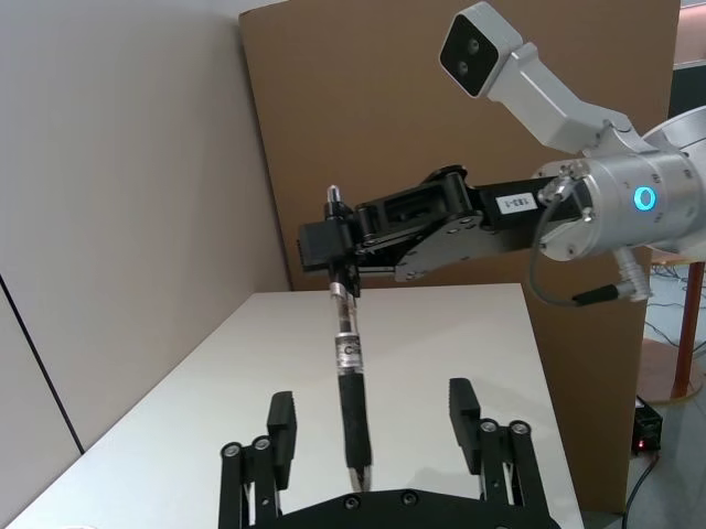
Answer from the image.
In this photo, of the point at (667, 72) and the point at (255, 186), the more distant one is the point at (255, 186).
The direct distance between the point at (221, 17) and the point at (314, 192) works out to 354 millimeters.
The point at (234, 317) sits 773 millimeters from the camera.
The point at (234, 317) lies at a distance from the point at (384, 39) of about 541 millimeters.
